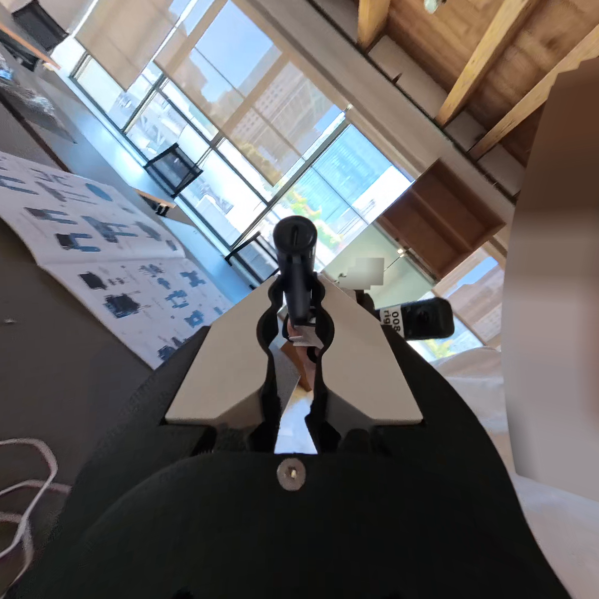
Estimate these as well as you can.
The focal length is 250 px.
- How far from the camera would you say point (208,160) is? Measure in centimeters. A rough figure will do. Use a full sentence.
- The distance from the camera to point (208,160) is 366 centimeters.
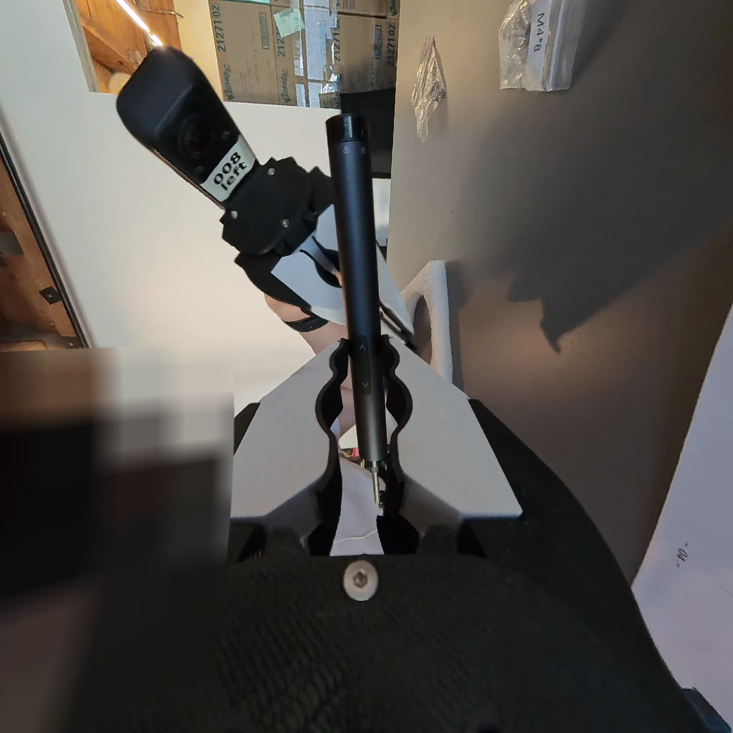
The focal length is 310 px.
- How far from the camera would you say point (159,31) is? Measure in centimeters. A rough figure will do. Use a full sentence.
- The distance from the camera to point (159,31) is 401 centimeters.
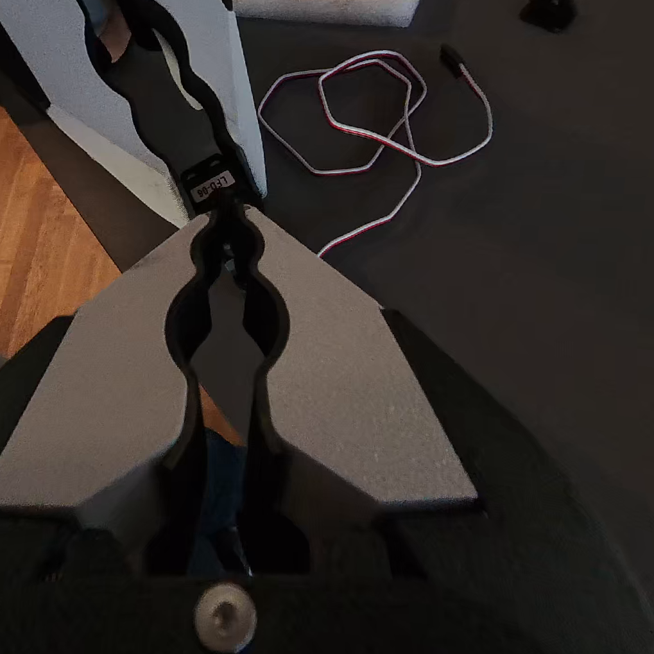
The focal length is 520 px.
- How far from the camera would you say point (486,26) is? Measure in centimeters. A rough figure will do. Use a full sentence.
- The distance from the camera to point (486,26) is 22 centimeters.
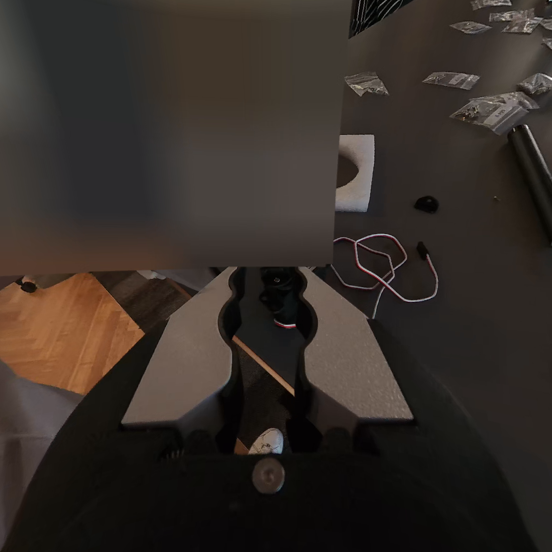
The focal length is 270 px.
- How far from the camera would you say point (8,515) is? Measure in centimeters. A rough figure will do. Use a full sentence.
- The distance from the camera to point (8,515) is 11 centimeters.
